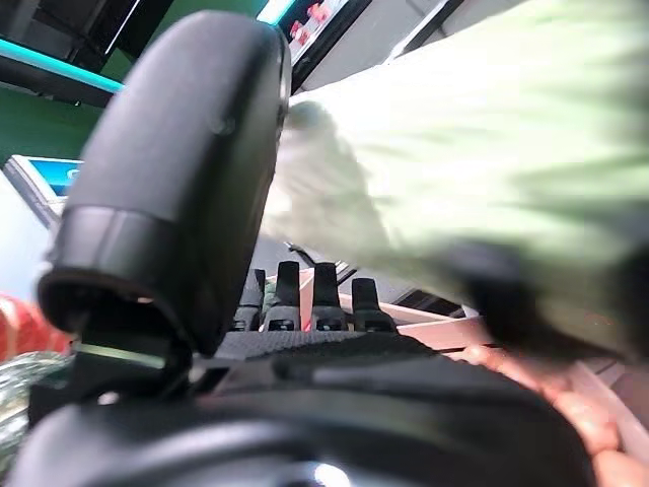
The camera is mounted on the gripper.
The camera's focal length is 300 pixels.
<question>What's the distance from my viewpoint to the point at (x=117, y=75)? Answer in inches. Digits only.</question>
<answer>110.5</answer>
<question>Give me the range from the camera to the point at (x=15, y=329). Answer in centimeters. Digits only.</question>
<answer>34.3</answer>
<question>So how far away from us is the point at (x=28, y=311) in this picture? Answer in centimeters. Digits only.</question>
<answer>36.7</answer>
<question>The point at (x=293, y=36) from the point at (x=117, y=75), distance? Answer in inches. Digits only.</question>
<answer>70.0</answer>
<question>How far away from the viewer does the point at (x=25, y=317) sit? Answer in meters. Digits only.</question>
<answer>0.358</answer>
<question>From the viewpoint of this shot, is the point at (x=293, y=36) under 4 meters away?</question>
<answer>yes</answer>
